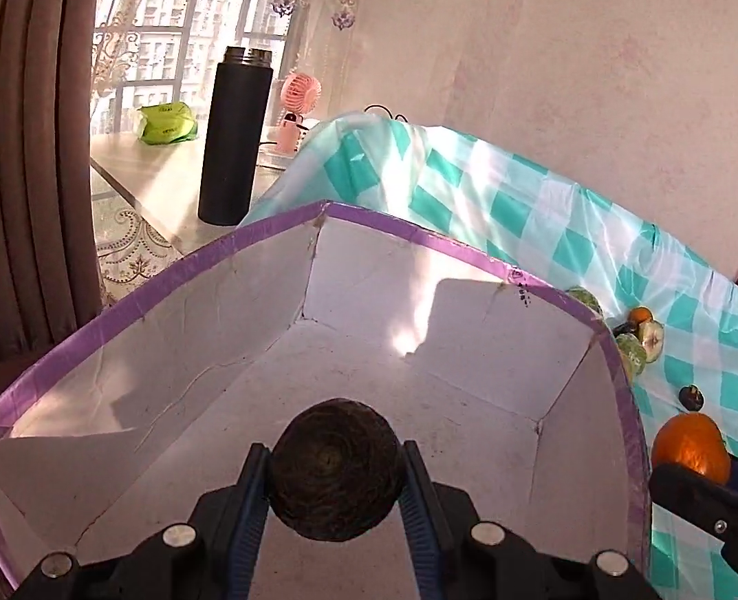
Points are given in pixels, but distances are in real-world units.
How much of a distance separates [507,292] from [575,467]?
14.5 cm

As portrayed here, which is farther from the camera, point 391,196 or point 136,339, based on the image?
point 391,196

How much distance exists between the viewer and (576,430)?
0.27m

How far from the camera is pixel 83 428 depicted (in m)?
0.17

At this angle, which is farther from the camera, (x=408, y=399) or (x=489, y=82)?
(x=489, y=82)

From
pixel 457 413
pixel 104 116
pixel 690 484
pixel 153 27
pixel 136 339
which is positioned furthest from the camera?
pixel 104 116

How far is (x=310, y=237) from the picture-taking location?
33.6 cm

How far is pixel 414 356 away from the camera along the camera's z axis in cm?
37.0

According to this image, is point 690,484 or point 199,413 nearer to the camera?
point 690,484

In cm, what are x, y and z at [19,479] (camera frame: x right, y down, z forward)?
(-14.8, 7.2, 12.2)

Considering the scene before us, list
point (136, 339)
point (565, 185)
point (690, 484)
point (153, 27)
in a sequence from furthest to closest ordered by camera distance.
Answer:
1. point (153, 27)
2. point (565, 185)
3. point (136, 339)
4. point (690, 484)

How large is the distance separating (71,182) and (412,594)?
756 mm

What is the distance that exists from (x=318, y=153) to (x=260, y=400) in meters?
0.21

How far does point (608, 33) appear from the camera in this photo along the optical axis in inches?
31.56

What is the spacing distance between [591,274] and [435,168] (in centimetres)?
27.7

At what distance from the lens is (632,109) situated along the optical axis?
0.83 m

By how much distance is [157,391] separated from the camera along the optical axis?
0.737ft

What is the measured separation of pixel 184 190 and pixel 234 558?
0.60m

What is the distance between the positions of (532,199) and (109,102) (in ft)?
3.55

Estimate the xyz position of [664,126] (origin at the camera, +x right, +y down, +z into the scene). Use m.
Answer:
(0.722, -0.444, 0.788)

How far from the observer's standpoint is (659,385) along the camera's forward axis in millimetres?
475

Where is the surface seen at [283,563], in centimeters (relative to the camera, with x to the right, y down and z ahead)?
(-4.6, 14.6, 20.0)

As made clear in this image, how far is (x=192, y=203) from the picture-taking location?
53.9cm
